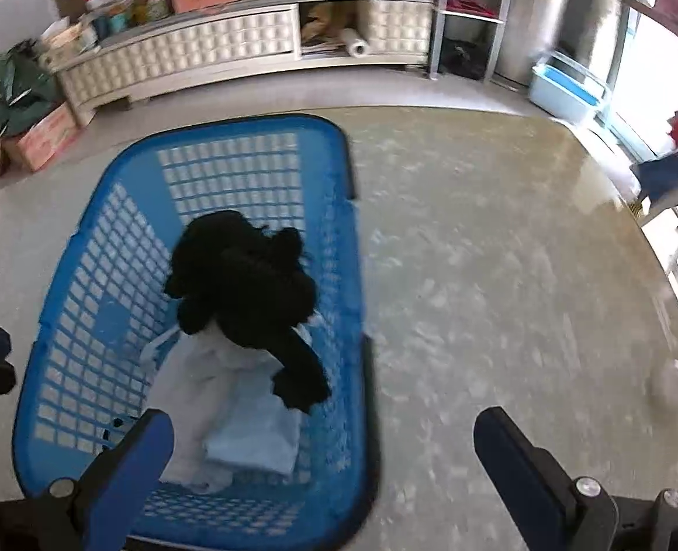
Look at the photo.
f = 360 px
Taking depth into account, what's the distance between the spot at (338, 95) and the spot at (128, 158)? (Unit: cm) approximately 133.2 cm
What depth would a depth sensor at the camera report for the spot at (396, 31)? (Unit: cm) approximately 136.1 cm
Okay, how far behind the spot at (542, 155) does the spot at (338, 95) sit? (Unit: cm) approximately 89.1 cm
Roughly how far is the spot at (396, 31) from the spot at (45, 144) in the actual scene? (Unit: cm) approximately 167.6 cm
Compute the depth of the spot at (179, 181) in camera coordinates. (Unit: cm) approximately 27.8 cm
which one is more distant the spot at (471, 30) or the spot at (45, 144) the spot at (471, 30)
